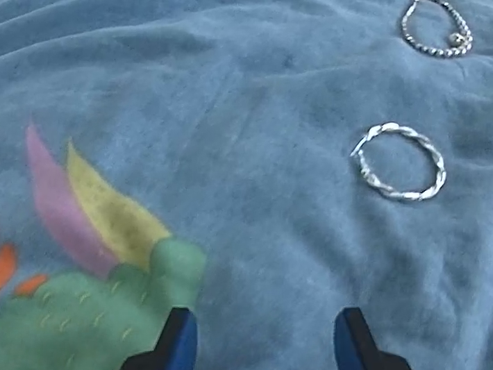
Hooking the silver charm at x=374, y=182 and towing it rightward across the picture would take it which way, toward the centre or away from the centre? Answer in JSON.
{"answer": "away from the centre"}
If this photo were flipped top-to-bottom, on which side of centre would the silver charm be: right or left? Answer in JSON.
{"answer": "right"}
